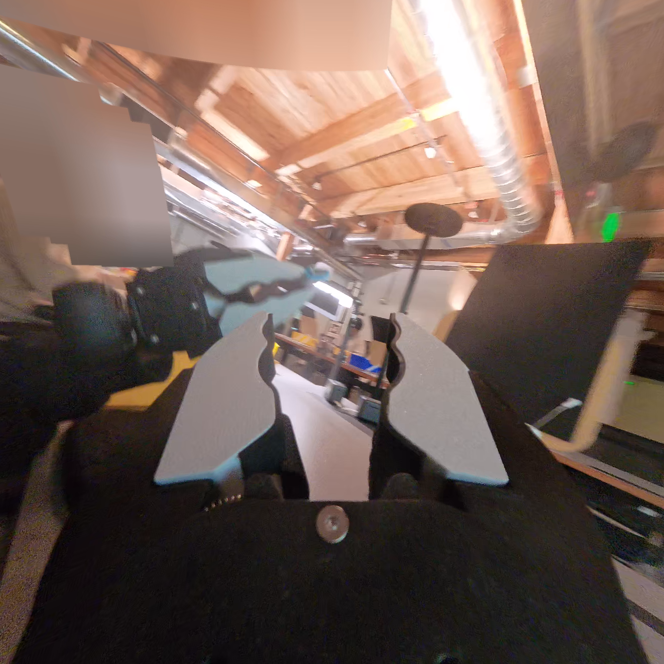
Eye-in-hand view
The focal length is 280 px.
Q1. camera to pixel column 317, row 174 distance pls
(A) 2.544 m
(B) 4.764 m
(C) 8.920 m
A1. B

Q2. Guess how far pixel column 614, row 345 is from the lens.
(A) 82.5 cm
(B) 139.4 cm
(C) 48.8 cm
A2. C

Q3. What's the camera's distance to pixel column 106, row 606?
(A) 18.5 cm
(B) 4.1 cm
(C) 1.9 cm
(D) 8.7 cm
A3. B

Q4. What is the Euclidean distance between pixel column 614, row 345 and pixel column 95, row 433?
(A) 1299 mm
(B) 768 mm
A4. B

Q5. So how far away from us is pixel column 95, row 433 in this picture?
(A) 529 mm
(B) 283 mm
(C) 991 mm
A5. B

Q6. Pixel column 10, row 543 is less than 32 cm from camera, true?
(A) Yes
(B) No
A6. A

